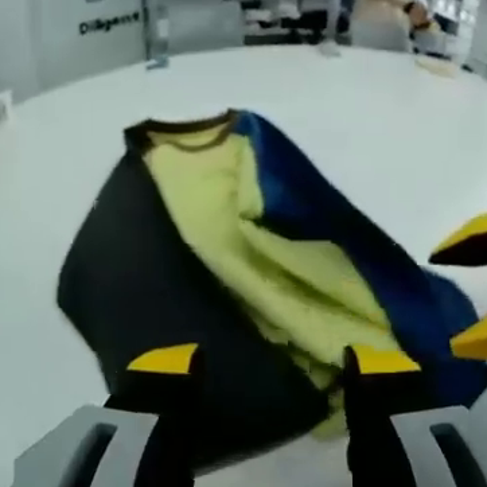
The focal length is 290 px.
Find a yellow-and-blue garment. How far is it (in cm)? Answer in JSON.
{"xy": [324, 283], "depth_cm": 17.2}
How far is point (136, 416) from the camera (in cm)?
5.5
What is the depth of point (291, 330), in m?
0.16
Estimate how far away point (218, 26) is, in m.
1.45
